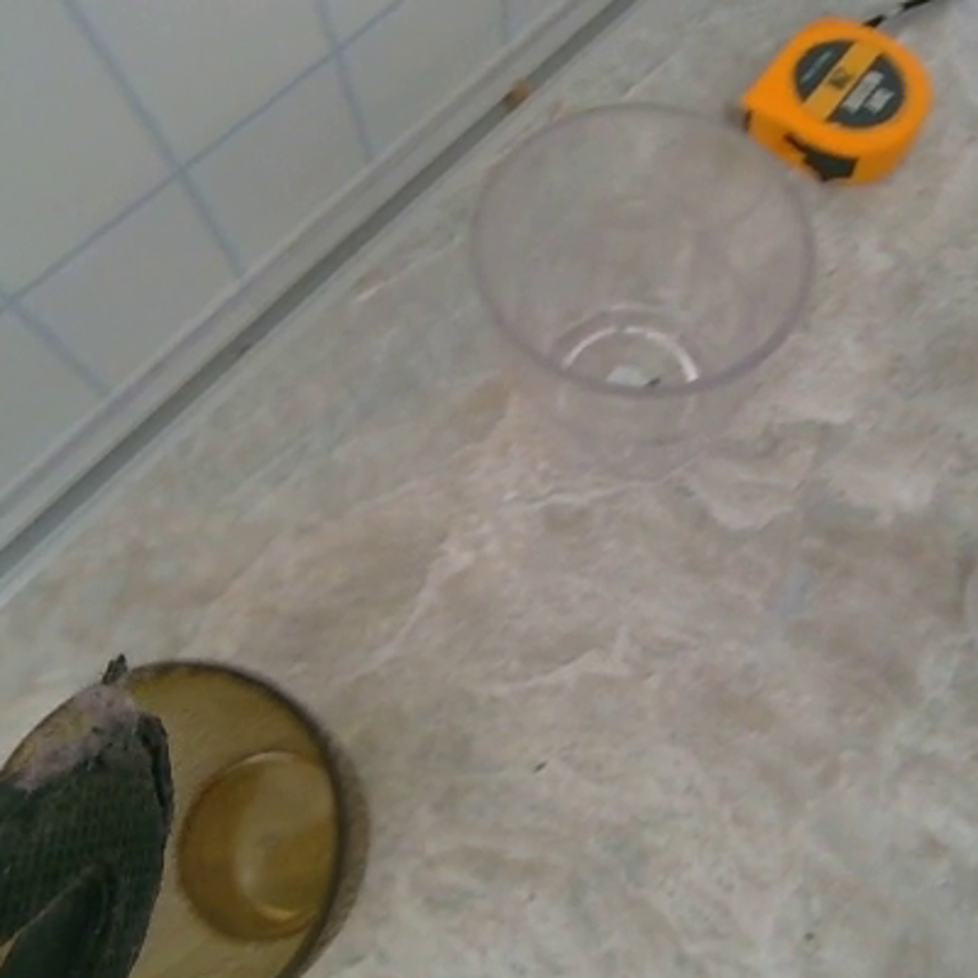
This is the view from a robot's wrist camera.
The end effector points straight at the amber cup at (243, 832) after shifting 10 cm to the left and 14 cm down.
Distance from the claw tips to the orange tape measure at (834, 96) is estimated at 30 cm.
